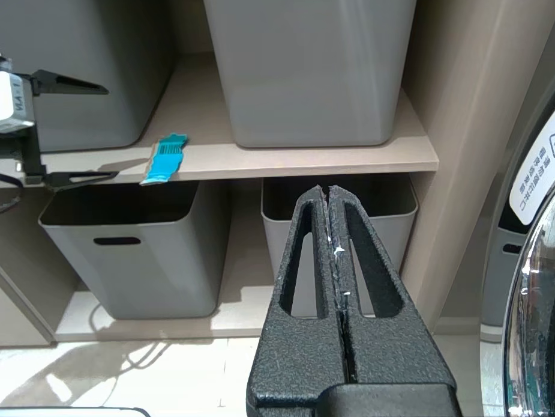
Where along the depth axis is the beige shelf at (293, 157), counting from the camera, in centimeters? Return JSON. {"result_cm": 57}
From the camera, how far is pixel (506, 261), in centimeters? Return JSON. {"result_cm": 35}
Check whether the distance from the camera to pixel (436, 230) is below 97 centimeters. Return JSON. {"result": true}
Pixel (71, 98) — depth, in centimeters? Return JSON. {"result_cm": 54}
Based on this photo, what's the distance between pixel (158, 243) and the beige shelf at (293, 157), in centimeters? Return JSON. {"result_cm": 29}
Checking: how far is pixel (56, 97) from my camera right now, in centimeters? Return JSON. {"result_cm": 54}
